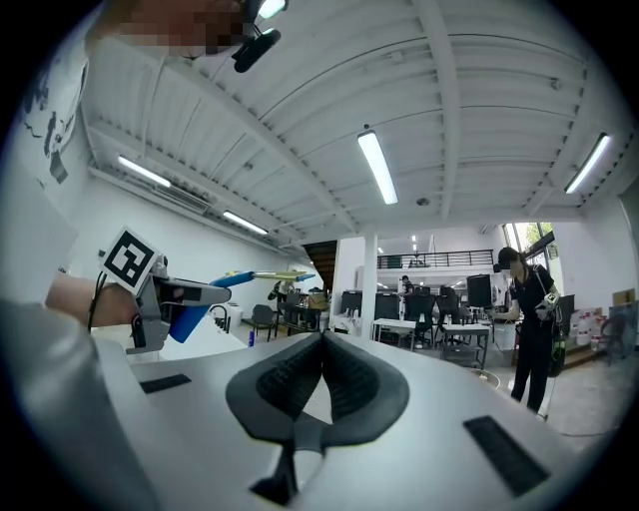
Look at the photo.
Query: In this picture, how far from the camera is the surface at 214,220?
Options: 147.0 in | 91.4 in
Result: 147.0 in
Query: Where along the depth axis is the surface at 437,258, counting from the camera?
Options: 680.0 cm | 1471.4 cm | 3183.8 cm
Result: 680.0 cm
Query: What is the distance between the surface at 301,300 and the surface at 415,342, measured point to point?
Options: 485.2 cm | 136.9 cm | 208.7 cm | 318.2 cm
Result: 318.2 cm
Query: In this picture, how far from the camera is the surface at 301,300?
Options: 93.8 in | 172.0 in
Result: 172.0 in
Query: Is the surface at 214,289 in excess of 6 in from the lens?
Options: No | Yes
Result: Yes
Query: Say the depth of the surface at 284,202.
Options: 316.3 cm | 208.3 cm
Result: 316.3 cm
